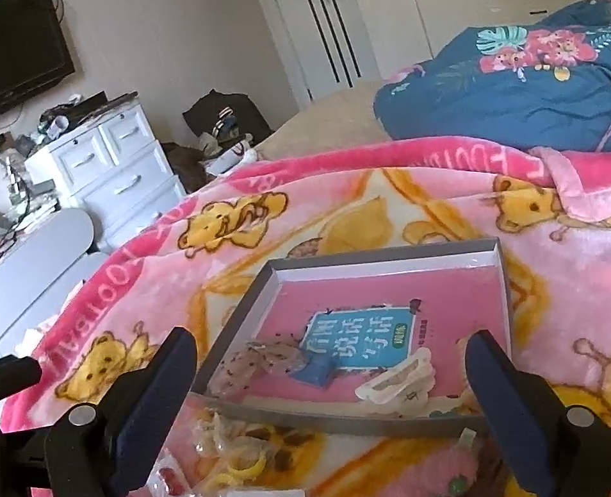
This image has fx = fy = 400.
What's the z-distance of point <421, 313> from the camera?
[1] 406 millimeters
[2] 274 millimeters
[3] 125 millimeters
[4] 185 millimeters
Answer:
[1]
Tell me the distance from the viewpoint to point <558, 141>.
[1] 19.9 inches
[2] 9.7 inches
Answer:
[1]
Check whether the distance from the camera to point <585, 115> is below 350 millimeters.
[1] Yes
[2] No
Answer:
[2]
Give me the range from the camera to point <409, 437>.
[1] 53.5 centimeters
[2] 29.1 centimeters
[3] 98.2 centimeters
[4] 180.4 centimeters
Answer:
[2]
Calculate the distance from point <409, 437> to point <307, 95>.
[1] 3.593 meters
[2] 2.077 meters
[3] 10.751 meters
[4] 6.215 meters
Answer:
[1]
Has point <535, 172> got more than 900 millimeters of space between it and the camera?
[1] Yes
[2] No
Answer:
[2]
